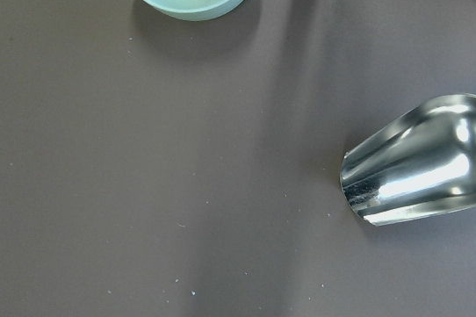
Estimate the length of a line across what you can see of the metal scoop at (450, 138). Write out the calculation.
Physical size ~ 9.9 cm
Edge pixels: (442, 95), (464, 208)
Apparent size = sqrt((464 - 442)**2 + (208 - 95)**2) = 115 px
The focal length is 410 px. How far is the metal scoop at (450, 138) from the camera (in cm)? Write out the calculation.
Depth = focal length * physical size / apparent size = 410 * 9.9 / 115 = 35.3 cm
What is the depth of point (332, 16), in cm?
41.1
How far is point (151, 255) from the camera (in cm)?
38.1
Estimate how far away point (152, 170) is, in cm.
39.5
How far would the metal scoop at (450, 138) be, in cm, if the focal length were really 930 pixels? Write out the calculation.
Depth = focal length * physical size / apparent size = 930 * 9.9 / 115 = 80.1 cm
